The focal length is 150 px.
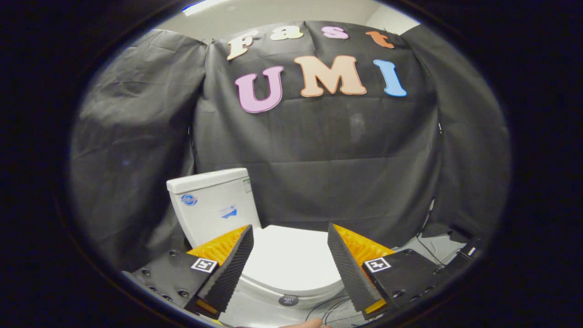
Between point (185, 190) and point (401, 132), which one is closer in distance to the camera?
point (185, 190)

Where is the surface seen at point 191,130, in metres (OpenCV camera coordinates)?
(-0.640, -0.256, 0.799)

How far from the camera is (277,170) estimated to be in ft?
2.547

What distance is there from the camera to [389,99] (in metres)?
0.607

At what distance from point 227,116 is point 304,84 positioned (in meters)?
0.484

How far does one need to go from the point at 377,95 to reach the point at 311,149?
1.631 feet

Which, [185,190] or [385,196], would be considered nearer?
[185,190]

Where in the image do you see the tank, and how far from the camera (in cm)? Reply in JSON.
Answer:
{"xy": [214, 204], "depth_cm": 45.7}

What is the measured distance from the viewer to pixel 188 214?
0.370 meters

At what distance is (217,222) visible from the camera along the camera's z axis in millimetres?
453

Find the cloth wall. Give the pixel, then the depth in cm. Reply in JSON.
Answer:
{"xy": [346, 182], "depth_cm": 71.7}

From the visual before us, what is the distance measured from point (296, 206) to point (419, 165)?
2.492 feet

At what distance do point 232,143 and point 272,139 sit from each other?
0.240 m

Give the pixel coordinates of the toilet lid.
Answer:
(291, 260)

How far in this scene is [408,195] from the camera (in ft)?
2.122

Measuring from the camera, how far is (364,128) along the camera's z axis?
0.669 meters

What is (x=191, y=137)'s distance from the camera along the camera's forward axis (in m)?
0.798

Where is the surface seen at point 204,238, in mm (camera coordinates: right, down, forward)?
(-302, 288, 395)

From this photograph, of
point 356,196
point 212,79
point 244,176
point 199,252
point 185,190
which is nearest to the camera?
point 199,252

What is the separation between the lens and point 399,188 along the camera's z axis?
0.664 m
